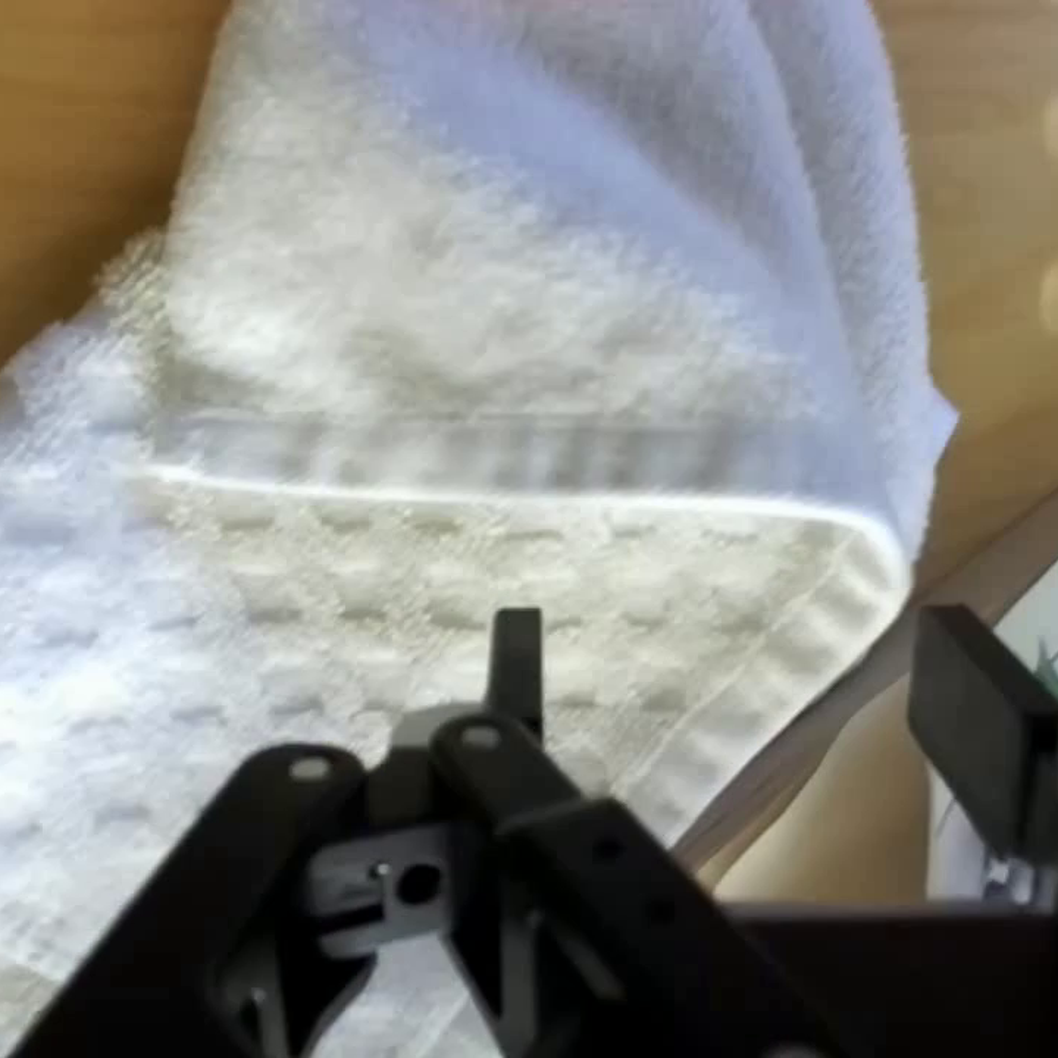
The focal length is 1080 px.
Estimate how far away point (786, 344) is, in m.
0.164
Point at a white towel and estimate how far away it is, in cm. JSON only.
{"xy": [476, 294], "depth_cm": 16.6}
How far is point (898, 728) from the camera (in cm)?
21.2
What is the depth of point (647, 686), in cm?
20.9
